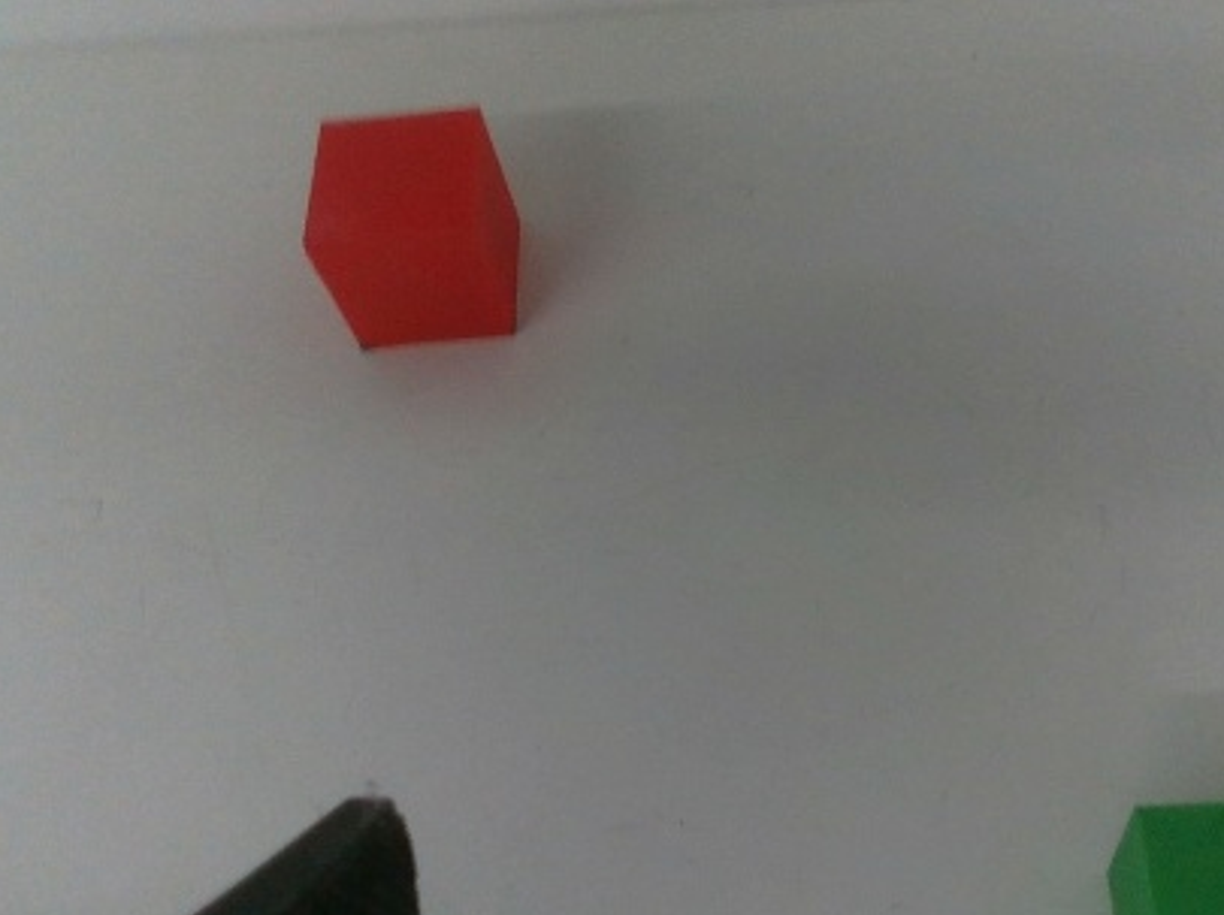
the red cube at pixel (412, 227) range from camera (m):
0.403
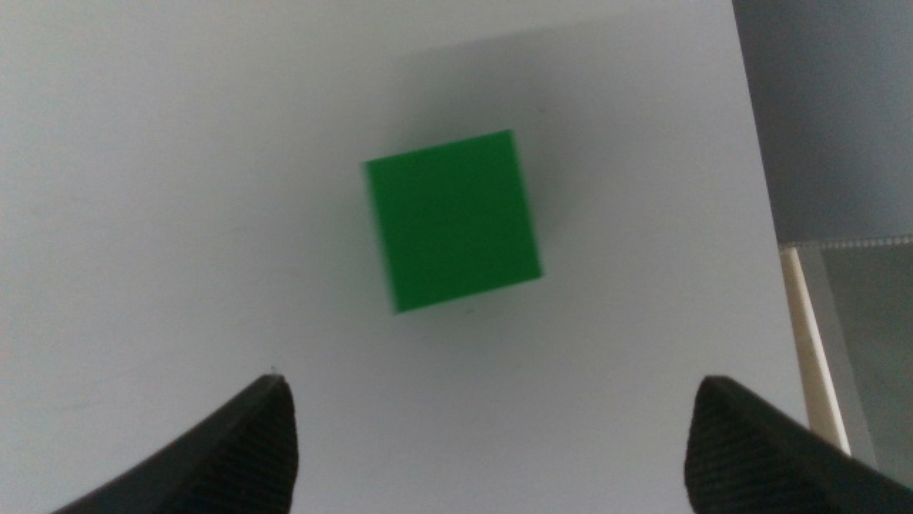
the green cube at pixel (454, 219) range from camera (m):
0.204
